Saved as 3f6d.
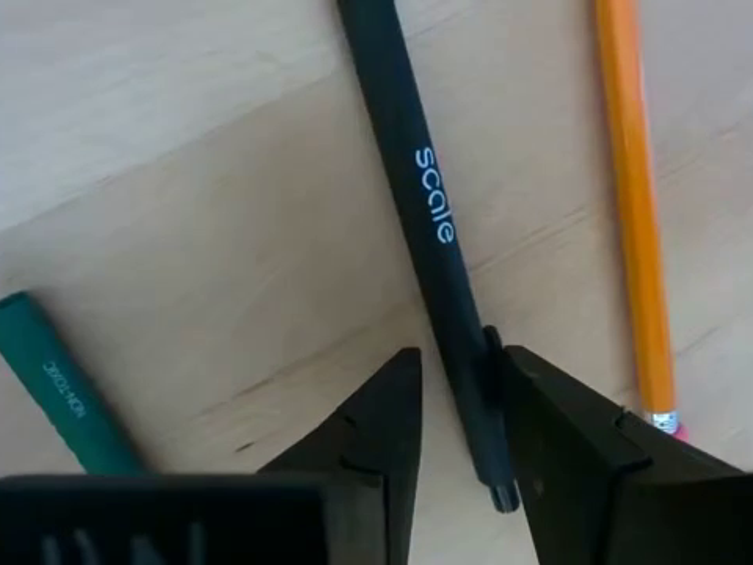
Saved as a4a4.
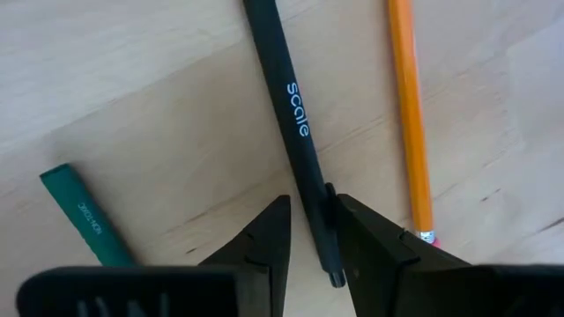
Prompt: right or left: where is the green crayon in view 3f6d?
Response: left

